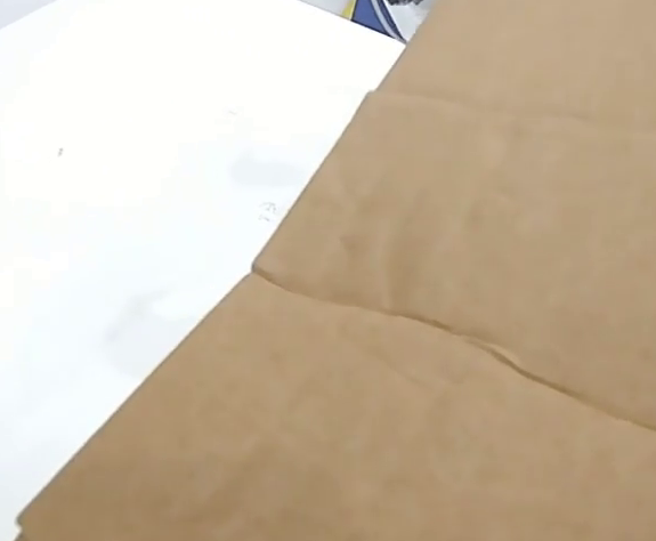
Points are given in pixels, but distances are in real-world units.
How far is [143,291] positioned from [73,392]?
0.261 ft

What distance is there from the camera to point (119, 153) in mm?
453

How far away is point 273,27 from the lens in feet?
2.185

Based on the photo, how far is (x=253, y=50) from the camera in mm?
618

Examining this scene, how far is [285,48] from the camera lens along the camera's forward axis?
64.1 centimetres

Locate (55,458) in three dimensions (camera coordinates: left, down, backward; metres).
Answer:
(0.141, 0.097, -0.291)

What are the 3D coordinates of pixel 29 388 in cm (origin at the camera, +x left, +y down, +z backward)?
(16.4, 6.5, -31.1)

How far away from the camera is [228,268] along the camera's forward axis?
39.9 centimetres

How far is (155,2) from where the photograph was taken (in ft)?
2.077

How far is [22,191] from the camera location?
0.403 metres

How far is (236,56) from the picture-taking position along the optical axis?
0.598 m

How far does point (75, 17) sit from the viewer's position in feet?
1.872

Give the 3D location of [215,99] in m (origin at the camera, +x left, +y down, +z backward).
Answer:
(0.109, -0.165, -0.535)
